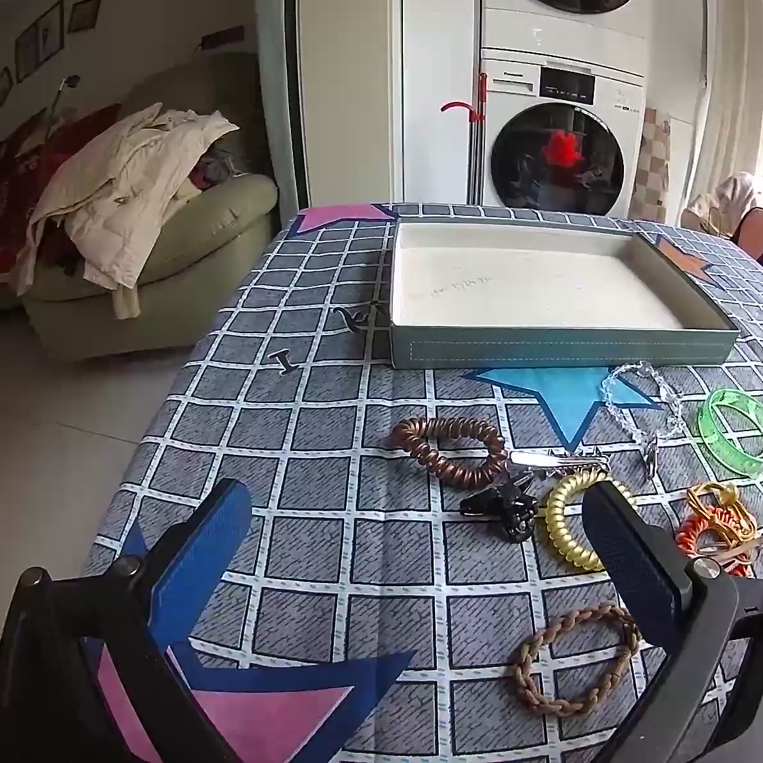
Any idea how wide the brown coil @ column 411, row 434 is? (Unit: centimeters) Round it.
5 centimeters

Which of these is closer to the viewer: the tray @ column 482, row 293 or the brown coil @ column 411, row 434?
the brown coil

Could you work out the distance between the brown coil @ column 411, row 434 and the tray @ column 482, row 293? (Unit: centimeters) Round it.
18 centimeters

